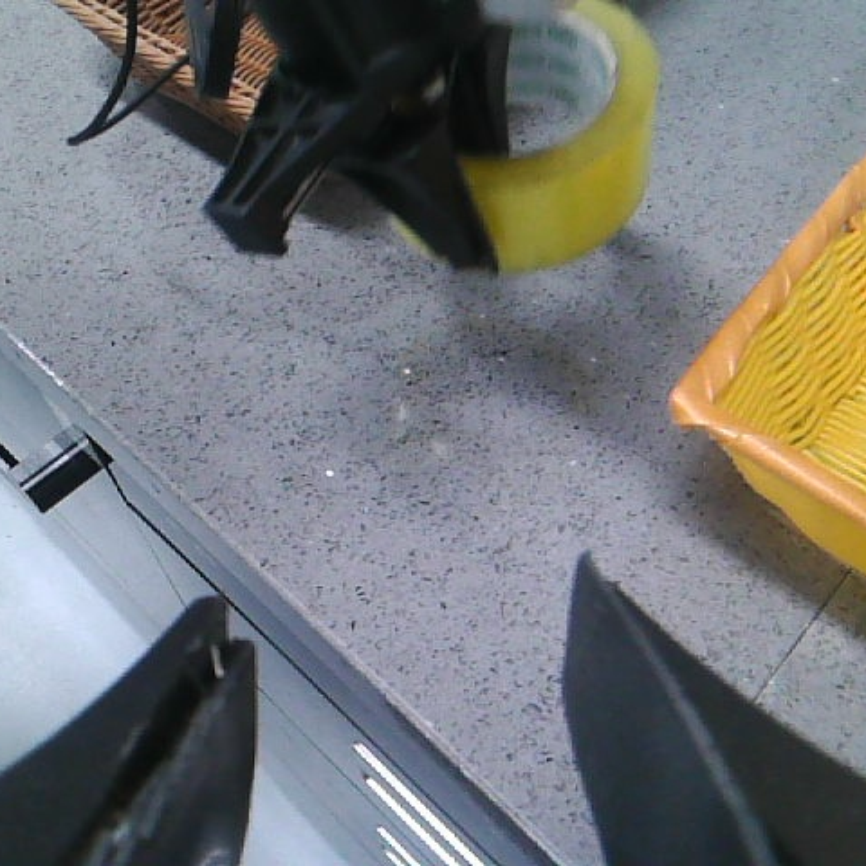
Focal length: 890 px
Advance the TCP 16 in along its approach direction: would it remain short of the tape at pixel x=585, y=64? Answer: No.
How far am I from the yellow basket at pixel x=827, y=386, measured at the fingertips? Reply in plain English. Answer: My estimate: 11.7 in.
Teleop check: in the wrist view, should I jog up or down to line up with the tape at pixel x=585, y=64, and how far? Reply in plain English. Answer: Should be 3.0 in up.
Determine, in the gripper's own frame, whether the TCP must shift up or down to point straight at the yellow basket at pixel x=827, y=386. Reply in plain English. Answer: The gripper should go down.
